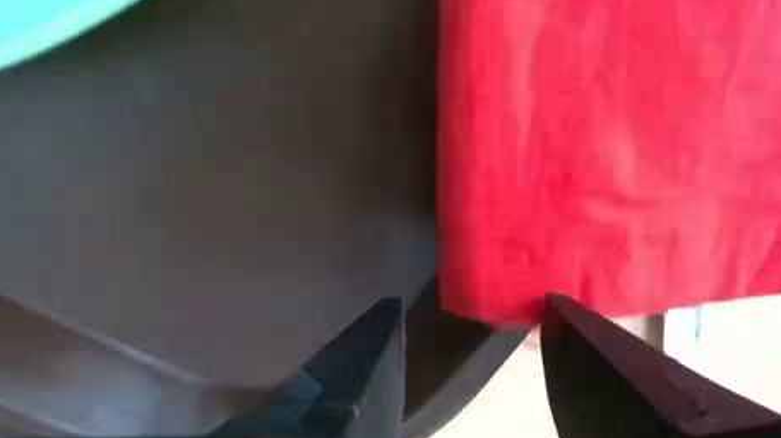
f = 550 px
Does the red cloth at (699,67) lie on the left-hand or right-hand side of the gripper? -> right
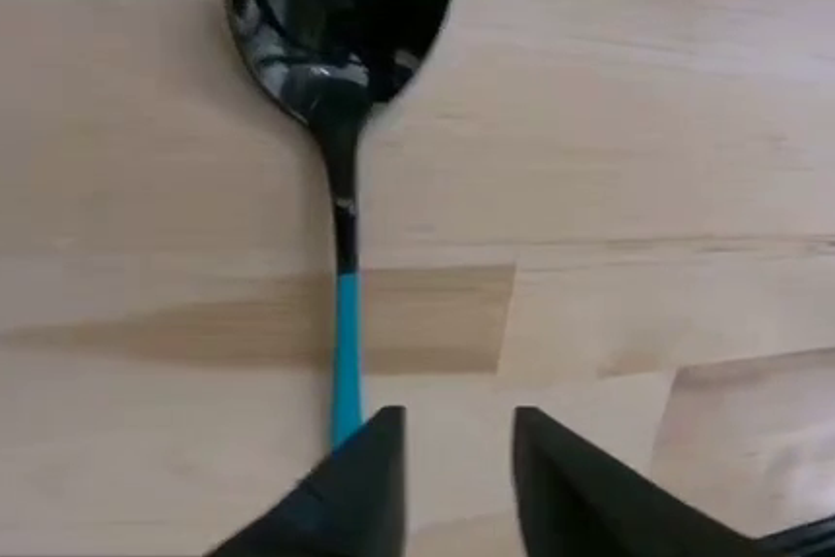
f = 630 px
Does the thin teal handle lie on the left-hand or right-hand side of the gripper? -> left
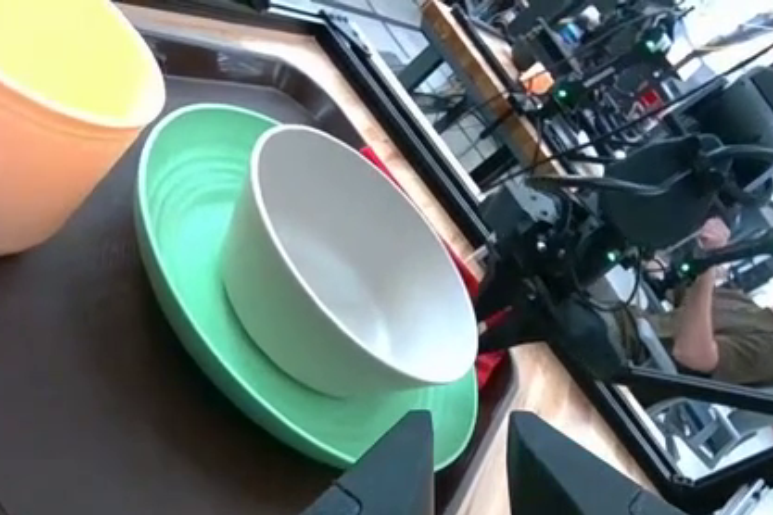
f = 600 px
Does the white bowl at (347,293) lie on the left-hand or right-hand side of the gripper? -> left
